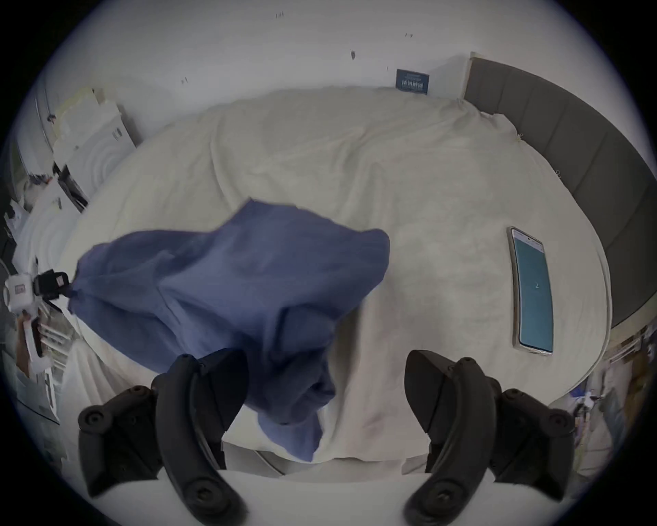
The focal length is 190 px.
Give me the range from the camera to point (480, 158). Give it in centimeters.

Roughly 28 centimeters.

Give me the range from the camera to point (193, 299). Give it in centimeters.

Roughly 18 centimeters.

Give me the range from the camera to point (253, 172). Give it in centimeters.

Roughly 28 centimeters.

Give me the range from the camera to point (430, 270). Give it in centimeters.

Roughly 18 centimeters.

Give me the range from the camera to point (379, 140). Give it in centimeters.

Roughly 30 centimeters.

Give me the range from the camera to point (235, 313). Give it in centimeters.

Roughly 17 centimeters.

